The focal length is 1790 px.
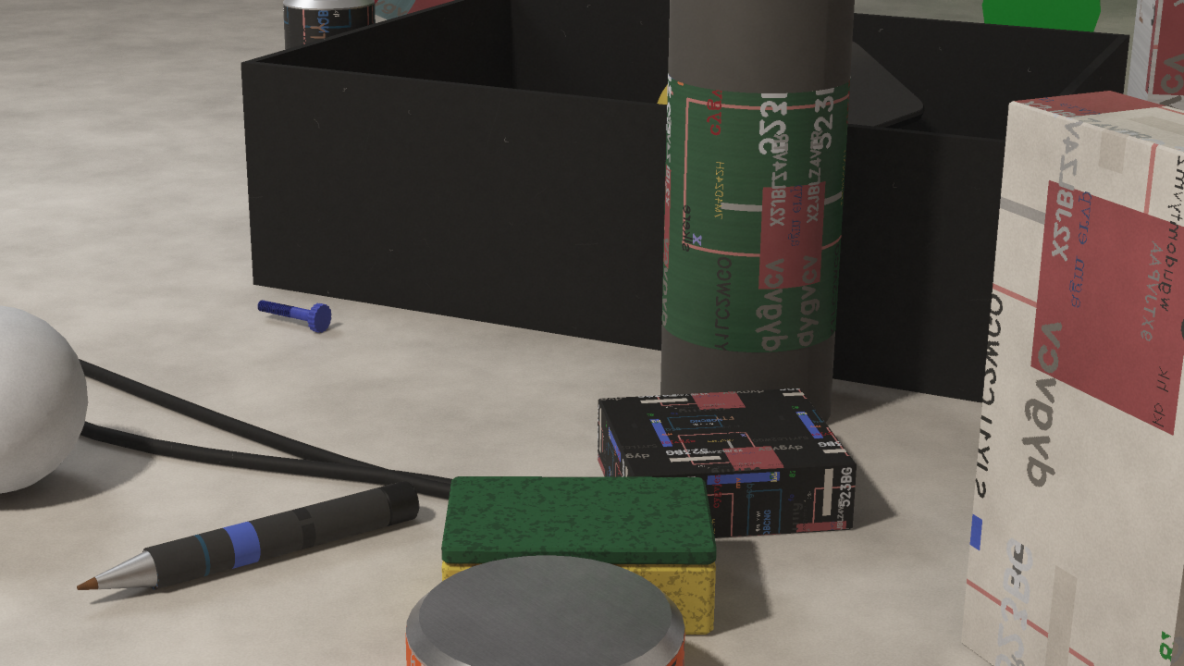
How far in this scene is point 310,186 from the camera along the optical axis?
0.92m

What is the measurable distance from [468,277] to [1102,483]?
1.436 ft

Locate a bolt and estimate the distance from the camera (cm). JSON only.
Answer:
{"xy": [313, 316], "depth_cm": 87.9}

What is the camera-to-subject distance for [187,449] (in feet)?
2.41

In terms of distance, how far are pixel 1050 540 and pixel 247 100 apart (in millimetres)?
525

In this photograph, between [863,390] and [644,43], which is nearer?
[863,390]

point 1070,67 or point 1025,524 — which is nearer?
point 1025,524

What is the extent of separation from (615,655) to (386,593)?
13.5 centimetres

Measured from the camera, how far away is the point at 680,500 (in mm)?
626

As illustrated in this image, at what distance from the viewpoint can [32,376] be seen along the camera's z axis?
2.206ft

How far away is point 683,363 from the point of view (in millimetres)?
766

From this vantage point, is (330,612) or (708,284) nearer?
(330,612)

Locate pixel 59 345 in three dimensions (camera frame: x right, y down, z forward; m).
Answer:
(-0.206, 0.005, 0.691)

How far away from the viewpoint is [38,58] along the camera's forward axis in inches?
60.95

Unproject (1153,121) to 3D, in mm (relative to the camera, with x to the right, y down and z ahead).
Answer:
(161, -61, 512)

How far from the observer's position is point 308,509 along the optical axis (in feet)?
2.16

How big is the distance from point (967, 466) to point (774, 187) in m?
0.14

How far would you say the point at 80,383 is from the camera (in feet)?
2.28
